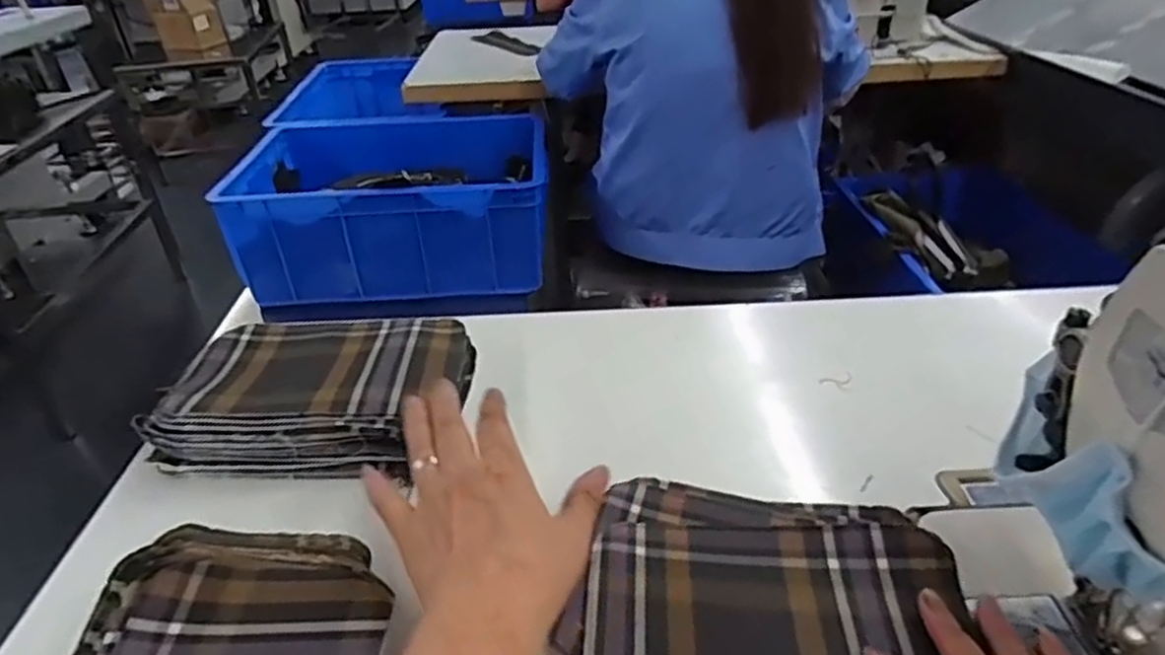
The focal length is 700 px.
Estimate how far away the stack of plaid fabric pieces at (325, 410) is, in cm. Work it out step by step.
Edge pixels: (161, 396), (466, 396)
Actual span ≈ 22.7 cm
Apparent span = 466 − 161 = 305 px
Distance from the camera = focal length × actual span / apparent span = 700 × 22.7 / 305 = 52.1 cm
